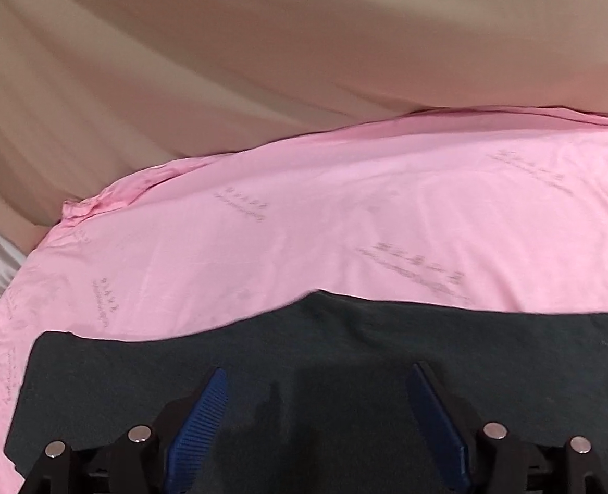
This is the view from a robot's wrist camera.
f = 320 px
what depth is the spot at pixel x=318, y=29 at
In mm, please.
260 mm
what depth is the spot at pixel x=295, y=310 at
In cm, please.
25.0 cm
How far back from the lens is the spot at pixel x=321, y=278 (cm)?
27.3 cm
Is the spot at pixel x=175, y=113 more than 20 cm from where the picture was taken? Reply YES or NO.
YES
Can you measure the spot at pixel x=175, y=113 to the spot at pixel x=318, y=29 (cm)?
22.2 cm
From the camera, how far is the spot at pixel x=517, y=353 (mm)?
174 mm
